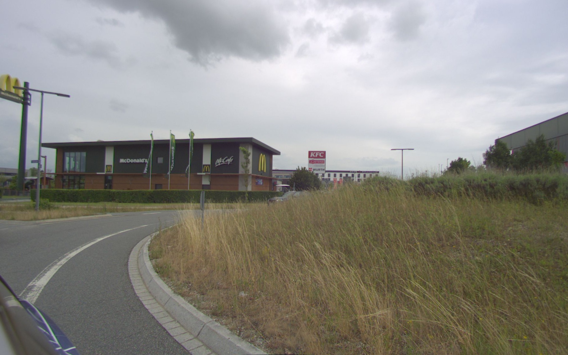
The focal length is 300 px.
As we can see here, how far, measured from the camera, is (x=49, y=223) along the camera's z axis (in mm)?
14154

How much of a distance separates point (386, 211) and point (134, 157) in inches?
2030

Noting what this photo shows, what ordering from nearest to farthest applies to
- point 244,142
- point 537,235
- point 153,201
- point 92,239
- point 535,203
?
1. point 537,235
2. point 535,203
3. point 92,239
4. point 153,201
5. point 244,142

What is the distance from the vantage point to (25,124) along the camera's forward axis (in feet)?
174

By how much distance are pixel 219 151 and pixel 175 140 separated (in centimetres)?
669

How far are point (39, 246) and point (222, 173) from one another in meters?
38.6

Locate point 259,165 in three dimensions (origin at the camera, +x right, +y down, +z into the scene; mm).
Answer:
(-3353, -1875, 50002)

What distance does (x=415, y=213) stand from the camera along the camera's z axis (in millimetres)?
6824

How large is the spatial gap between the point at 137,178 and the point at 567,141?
62085mm

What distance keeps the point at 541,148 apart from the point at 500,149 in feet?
23.3

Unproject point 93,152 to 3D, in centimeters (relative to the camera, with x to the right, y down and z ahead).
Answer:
(-3337, -410, 5281)

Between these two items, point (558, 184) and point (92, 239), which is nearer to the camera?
point (558, 184)

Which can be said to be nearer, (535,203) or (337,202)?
(535,203)

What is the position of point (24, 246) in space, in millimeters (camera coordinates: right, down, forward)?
(-6650, 1775, 7714)

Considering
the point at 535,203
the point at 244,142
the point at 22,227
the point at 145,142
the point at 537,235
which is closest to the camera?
the point at 537,235

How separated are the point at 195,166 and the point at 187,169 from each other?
13.1 ft

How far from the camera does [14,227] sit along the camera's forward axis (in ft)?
42.2

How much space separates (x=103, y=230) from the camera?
37.5 feet

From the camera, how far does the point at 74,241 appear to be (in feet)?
28.0

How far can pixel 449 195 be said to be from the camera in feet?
25.0

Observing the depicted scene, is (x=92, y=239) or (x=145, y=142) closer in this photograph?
(x=92, y=239)

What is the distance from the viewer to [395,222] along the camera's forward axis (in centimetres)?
603

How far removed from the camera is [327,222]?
24.0 feet
